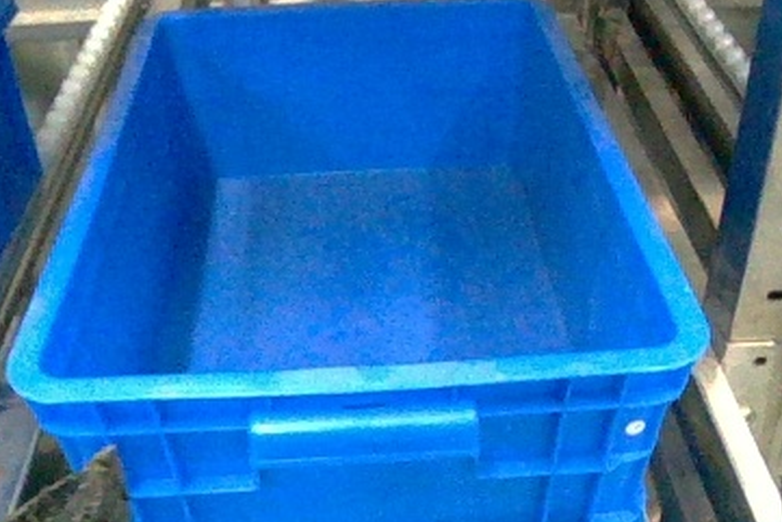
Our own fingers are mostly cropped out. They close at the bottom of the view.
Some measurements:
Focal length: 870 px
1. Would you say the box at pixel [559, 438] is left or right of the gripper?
Right.
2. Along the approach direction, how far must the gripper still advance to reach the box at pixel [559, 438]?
0.252 m.
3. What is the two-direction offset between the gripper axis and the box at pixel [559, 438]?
Right 0.075 m / down 0.193 m.
